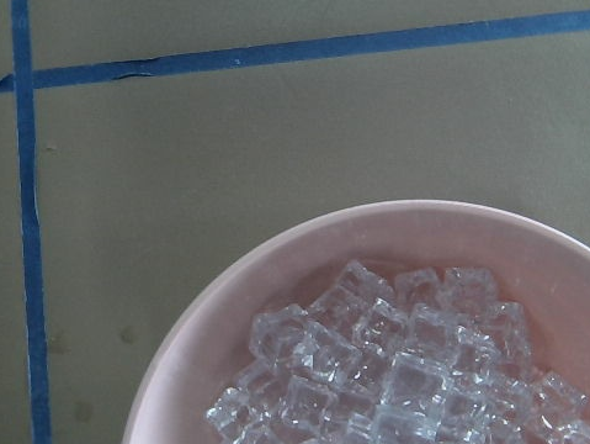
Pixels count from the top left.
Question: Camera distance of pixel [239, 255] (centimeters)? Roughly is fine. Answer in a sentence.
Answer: Seen from the camera, pixel [239, 255] lies at a depth of 29 centimeters.

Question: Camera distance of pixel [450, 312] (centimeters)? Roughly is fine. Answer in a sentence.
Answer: Seen from the camera, pixel [450, 312] lies at a depth of 24 centimeters.

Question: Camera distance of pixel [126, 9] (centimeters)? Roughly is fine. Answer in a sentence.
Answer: Seen from the camera, pixel [126, 9] lies at a depth of 31 centimeters.

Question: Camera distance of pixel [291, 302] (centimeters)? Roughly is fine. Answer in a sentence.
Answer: Seen from the camera, pixel [291, 302] lies at a depth of 25 centimeters.

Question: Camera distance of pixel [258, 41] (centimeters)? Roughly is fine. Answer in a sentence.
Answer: Seen from the camera, pixel [258, 41] lies at a depth of 30 centimeters.

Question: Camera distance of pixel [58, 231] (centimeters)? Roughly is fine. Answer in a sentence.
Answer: Seen from the camera, pixel [58, 231] lies at a depth of 30 centimeters.

